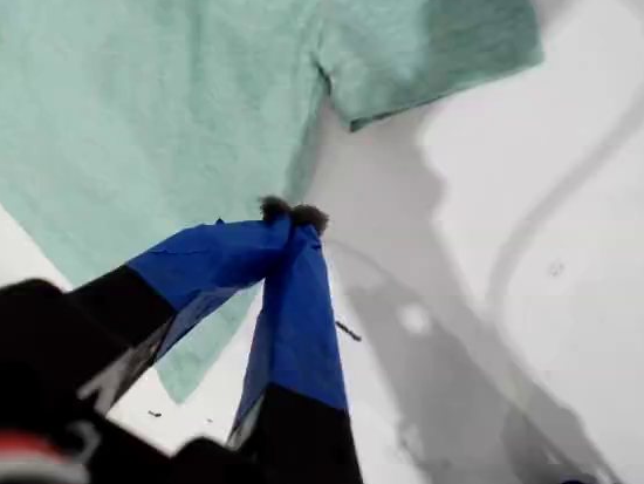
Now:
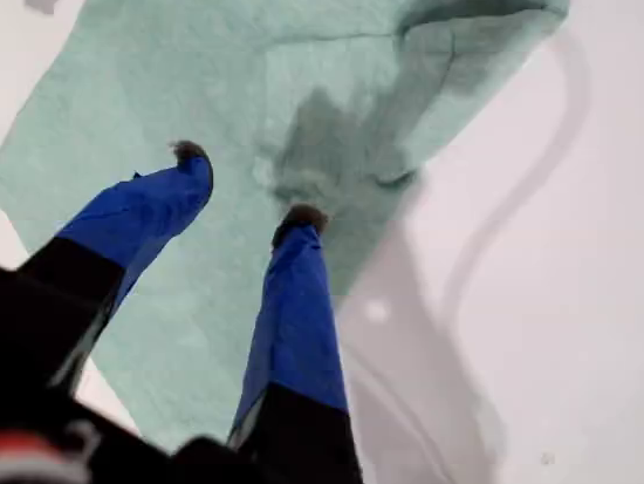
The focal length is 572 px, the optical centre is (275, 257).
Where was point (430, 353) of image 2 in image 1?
[416, 209]
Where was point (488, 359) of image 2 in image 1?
[481, 198]
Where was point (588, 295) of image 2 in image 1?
[580, 88]
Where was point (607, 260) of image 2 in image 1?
[593, 38]
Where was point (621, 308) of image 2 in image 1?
[621, 92]
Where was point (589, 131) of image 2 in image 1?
out of view
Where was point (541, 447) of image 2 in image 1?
[561, 288]
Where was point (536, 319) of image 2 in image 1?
[526, 134]
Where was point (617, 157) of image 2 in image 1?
out of view
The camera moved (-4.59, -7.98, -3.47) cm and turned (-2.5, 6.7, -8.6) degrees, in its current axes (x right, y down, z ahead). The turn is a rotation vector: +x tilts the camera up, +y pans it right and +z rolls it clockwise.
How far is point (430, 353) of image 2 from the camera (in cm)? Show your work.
Same point in image 1: (416, 209)
Lens distortion: small
Without the rotation = (416, 209) rotated by (2.5, -6.7, 8.6) degrees = (355, 201)
Shift in y = 201 − 353 = -152 px
Pixels from centre = 201 − 257 = -56 px
Depth = (focal length × move down − pixels from centre × move ahead) ÷ shift = (572 × (-7.98) − (-56) × (-3.47)) ÷ (-152) = (-4564.56 − 194.32) ÷ (-152) = -4758.88 ÷ (-152) = 31.3 cm
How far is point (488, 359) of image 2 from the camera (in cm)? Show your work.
Same point in image 1: (481, 198)
Lens distortion: small
Without the rotation = (481, 198) rotated by (2.5, -6.7, 8.6) degrees = (417, 201)
Shift in y = 201 − 359 = -158 px
Pixels from centre = 201 − 257 = -56 px
Depth = (focal length × move down − pixels from centre × move ahead) ÷ shift = (572 × (-7.98) − (-56) × (-3.47)) ÷ (-158) = (-4564.56 − 194.32) ÷ (-158) = -4758.88 ÷ (-158) = 30.1 cm
